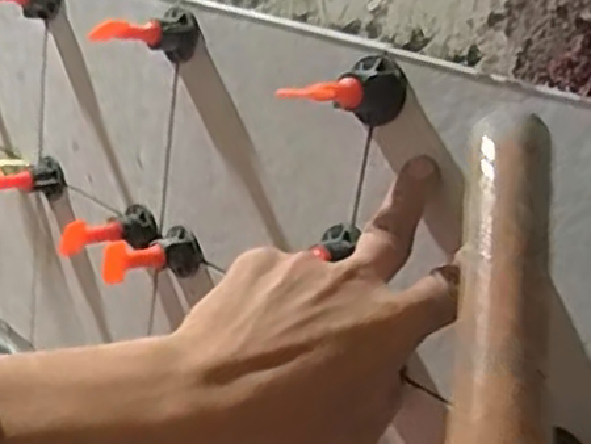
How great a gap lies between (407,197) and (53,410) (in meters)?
0.177

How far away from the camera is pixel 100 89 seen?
0.554m

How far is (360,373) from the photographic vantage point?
1.000 feet

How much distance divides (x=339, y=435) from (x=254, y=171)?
194 mm

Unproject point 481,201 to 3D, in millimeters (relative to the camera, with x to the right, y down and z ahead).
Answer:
(58, -6, 273)

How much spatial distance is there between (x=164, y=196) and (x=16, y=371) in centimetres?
25.3

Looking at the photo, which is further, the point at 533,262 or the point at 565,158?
the point at 565,158

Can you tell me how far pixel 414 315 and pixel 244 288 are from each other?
0.063 metres

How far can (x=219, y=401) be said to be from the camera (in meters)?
0.288

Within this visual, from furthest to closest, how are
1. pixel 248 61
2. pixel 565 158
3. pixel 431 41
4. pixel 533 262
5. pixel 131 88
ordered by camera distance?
pixel 131 88
pixel 248 61
pixel 431 41
pixel 565 158
pixel 533 262

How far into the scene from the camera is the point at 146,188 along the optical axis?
53.7 centimetres

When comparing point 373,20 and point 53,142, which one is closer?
point 373,20

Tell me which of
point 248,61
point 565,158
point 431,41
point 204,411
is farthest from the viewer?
point 248,61

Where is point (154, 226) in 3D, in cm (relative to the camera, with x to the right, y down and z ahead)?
(-9.0, 0.3, 54.3)

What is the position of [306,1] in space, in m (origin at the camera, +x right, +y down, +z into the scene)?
(0.006, -0.116, 0.460)

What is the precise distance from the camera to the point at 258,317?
30.8 centimetres

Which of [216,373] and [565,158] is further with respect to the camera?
[565,158]

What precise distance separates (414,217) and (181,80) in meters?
0.190

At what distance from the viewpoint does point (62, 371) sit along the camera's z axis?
0.287 metres

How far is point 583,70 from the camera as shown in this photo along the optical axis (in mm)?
360

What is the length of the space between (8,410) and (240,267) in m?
0.102

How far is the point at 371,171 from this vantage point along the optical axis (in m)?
0.413

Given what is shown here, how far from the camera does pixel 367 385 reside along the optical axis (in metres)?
0.307
